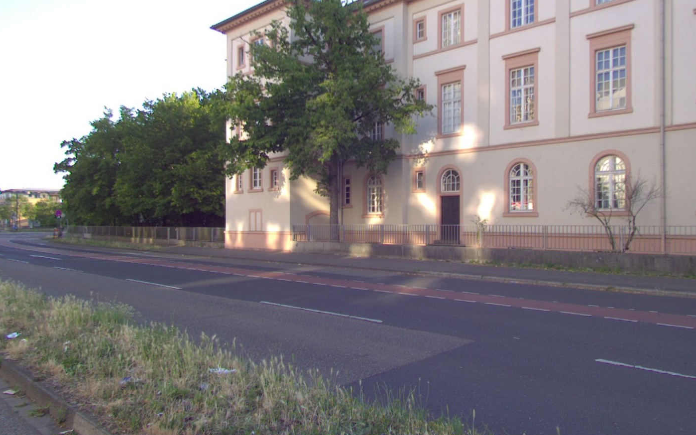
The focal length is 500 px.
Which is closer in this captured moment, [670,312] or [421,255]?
[670,312]

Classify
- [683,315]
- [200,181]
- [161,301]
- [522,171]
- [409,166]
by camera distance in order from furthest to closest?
[200,181] > [409,166] > [522,171] > [161,301] > [683,315]

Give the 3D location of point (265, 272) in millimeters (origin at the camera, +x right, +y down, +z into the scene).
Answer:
(-2814, 1816, 16935)

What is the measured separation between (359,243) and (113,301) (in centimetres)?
1789

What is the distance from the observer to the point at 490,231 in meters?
22.2

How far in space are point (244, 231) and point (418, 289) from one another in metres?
17.6

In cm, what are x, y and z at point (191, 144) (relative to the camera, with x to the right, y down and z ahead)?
(-1065, -483, 3389)

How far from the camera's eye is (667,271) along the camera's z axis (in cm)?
1390

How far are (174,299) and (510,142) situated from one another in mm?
16406

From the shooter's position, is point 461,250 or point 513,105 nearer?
point 461,250

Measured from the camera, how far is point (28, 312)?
681 cm

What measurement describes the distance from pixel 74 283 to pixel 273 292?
221 inches

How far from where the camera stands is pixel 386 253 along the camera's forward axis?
2086 centimetres

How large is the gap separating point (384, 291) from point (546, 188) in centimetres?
1191

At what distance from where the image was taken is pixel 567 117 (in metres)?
19.9

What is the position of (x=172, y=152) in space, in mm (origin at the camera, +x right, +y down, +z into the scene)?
(-12301, -4453, 34801)

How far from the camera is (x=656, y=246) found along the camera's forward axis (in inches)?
696

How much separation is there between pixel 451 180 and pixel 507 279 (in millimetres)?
14464

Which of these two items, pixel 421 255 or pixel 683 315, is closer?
pixel 683 315

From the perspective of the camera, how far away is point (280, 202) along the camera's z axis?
25661 mm

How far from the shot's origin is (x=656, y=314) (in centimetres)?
851

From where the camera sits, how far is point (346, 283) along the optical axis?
523 inches

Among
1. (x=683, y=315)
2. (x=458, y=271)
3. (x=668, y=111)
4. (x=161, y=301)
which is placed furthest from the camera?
(x=668, y=111)
